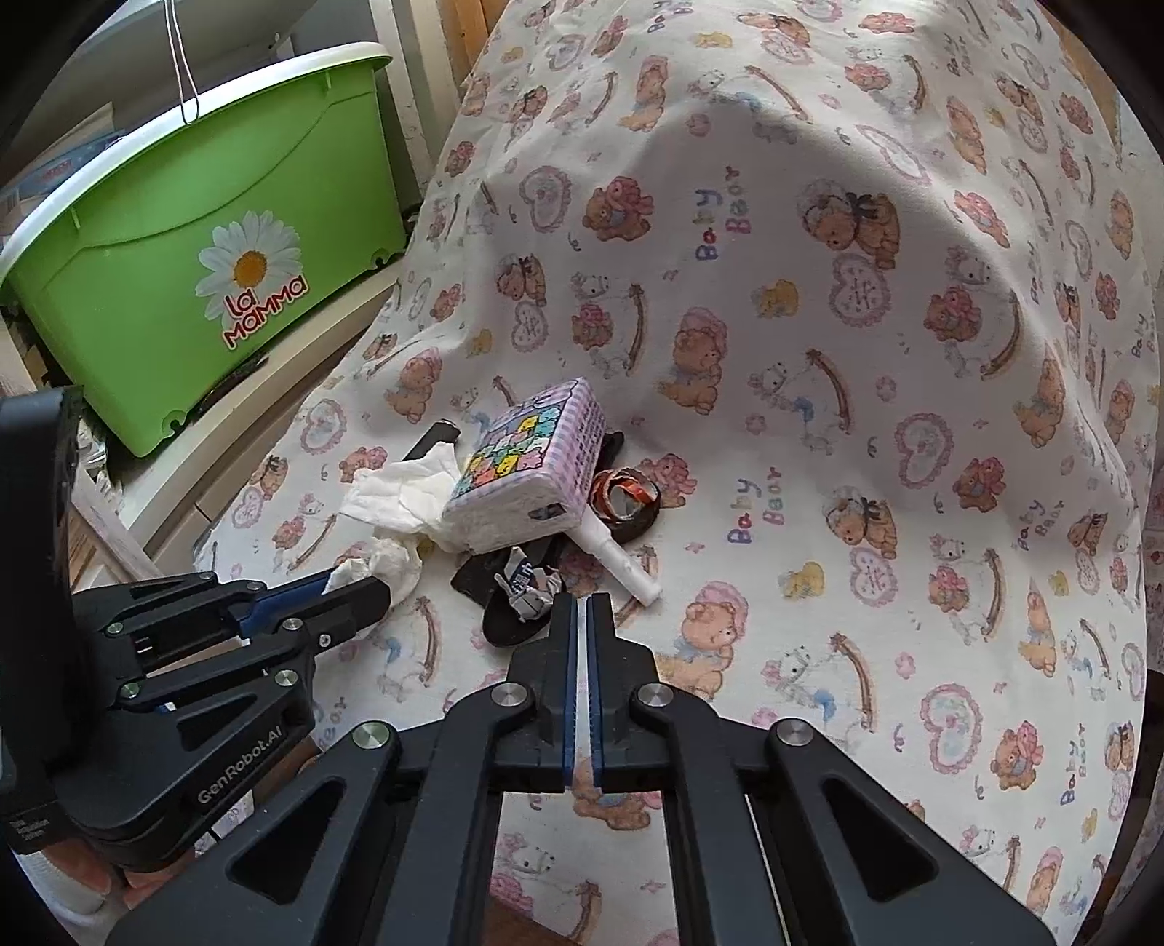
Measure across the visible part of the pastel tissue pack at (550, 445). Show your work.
Real span: about 8.1 cm
Edges: (494, 550), (586, 381)
Span in the image = sqrt((586 - 494)^2 + (550 - 381)^2) = 192 px
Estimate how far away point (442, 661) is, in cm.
16.0
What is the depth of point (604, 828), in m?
0.11
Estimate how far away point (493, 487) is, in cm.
15.4
